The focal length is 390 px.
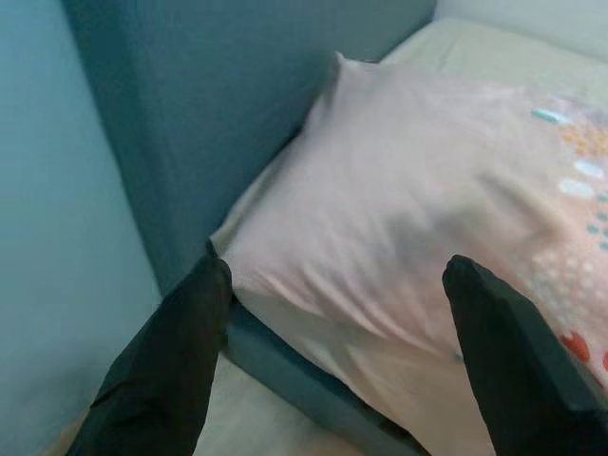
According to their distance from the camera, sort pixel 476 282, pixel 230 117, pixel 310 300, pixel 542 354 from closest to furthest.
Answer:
pixel 542 354 < pixel 476 282 < pixel 310 300 < pixel 230 117

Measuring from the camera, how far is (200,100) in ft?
1.255

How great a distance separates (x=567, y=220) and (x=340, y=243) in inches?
6.93

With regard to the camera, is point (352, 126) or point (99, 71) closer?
point (99, 71)

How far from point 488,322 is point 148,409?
0.228ft

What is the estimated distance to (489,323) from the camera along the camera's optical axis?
3.28 inches

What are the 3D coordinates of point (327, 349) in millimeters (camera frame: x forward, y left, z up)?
(415, -21, -130)

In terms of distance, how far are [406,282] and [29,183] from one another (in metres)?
0.354

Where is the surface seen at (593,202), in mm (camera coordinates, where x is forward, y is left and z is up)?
(310, -229, 20)

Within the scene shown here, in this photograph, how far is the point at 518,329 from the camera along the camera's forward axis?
7.5cm

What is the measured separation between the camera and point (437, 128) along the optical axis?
0.361 metres

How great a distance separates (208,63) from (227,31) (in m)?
0.036

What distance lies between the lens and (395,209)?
325 millimetres

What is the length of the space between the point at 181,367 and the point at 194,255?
0.444 m

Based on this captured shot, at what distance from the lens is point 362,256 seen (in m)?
0.324

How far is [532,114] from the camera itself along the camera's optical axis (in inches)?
14.66

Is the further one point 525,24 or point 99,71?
point 525,24

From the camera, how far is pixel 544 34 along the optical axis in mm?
881

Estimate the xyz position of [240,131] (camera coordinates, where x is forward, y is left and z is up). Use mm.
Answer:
(459, 79, 113)

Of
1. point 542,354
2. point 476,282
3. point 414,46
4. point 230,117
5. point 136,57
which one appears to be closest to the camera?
point 542,354

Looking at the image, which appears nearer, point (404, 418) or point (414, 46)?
point (404, 418)

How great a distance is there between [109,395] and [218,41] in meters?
0.367

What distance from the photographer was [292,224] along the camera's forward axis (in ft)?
1.138
